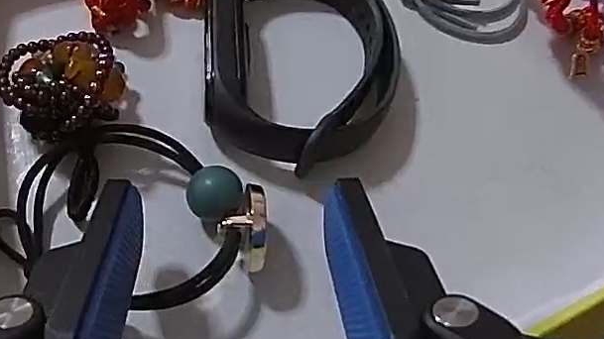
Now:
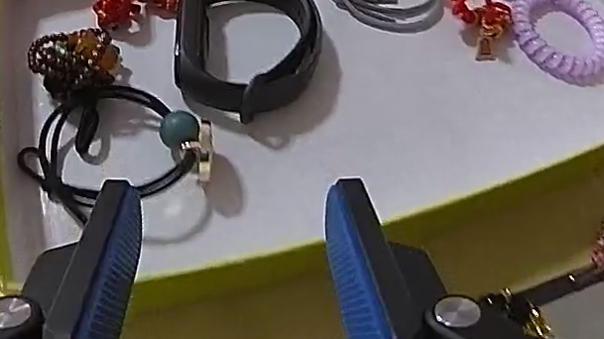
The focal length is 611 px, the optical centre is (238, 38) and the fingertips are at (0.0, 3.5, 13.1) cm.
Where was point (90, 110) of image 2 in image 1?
[87, 158]
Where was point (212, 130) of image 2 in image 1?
[265, 200]
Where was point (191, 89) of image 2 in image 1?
[227, 130]
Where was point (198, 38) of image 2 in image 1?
[237, 53]
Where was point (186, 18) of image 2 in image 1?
[219, 24]
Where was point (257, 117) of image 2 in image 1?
[318, 168]
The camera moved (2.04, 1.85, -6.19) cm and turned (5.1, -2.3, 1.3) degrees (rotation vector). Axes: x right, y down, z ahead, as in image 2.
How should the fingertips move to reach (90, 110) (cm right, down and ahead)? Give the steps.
In image 1: (87, 158)
Lens distortion: small
Without the rotation = (87, 158) rotated by (-5.1, 2.3, -1.3) degrees = (113, 217)
Parallax in y = 217 − 110 = 107 px
Pixels from centre = 217 − 38 = 179 px
Depth = (focal length × move down − pixels from centre × move ahead) / parallax = (611 × 1.85 − 179 × (-6.19)) / 107 = (1130.35 − (-1108.01)) / 107 = 2238.36 / 107 = 20.9 cm
Right of the camera = (x − centre x) × depth / focal length = (90 − 238) × 20.9 / 611 = -5.1 cm
Down from the camera = (y − centre y) × depth / focal length = (110 − 38) × 20.9 / 611 = 2.5 cm
From the fingertips = (right, down, depth) − fingertips = (-5.1, 2.5, 20.9) − (0.0, 3.5, 13.1) = (-5.1, -1.0, 7.8) cm
Between the fingers? no
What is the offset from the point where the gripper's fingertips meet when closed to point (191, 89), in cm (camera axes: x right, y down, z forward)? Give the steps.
In image 1: (227, 130)
Lens distortion: small
Without the rotation = (227, 130) rotated by (-5.1, 2.3, -1.3) degrees = (254, 186)
Parallax in y = 186 − 89 = 97 px
Pixels from centre = 186 − 38 = 148 px
Depth = (focal length × move down − pixels from centre × move ahead) / parallax = (611 × 1.85 − 148 × (-6.19)) / 97 = (1130.35 − (-916.12)) / 97 = 2046.47 / 97 = 21.1 cm
Right of the camera = (x − centre x) × depth / focal length = (191 − 238) × 21.1 / 611 = -1.6 cm
Down from the camera = (y − centre y) × depth / focal length = (89 − 38) × 21.1 / 611 = 1.8 cm
From the fingertips = (right, down, depth) − fingertips = (-1.6, 1.8, 21.1) − (0.0, 3.5, 13.1) = (-1.6, -1.7, 8.0) cm
Between the fingers? no
